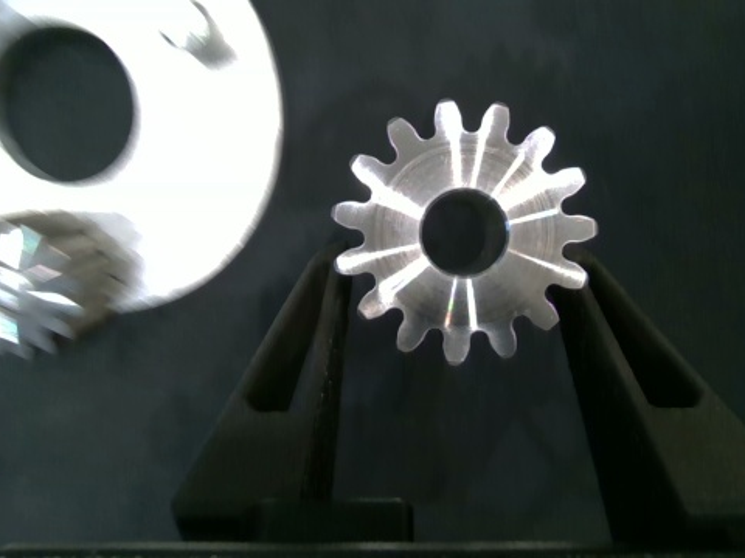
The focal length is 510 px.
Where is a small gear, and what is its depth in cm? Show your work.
Location: (463, 301)
Endpoints: (380, 315), (553, 142)
Apparent span = √((553 - 380)² + (315 - 142)²) = 245 px
Actual span ≈ 4.7 cm
Depth = focal length × actual span / apparent span = 510 × 4.7 / 245 = 9.8 cm
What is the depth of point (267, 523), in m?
0.061
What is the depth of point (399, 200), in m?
0.094
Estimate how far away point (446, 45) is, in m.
0.162
